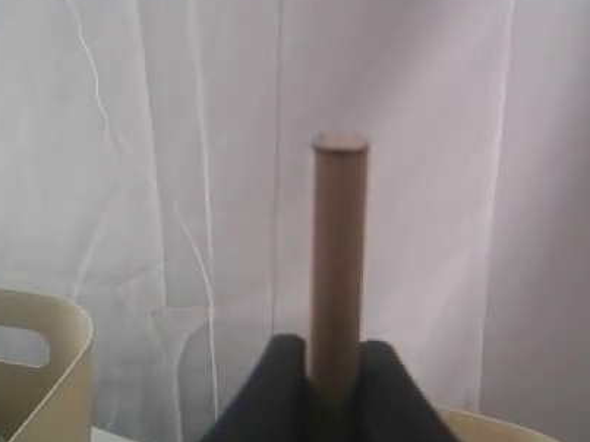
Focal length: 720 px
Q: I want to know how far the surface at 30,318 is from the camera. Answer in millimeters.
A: I'd say 474 millimeters.
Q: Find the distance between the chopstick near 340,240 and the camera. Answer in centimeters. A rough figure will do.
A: Maybe 9 centimeters.
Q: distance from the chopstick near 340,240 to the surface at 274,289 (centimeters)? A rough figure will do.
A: Around 46 centimeters.
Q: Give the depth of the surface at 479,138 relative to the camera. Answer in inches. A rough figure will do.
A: I'd estimate 17 inches.
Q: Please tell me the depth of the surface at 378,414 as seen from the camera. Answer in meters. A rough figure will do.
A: It's roughly 0.09 meters from the lens.
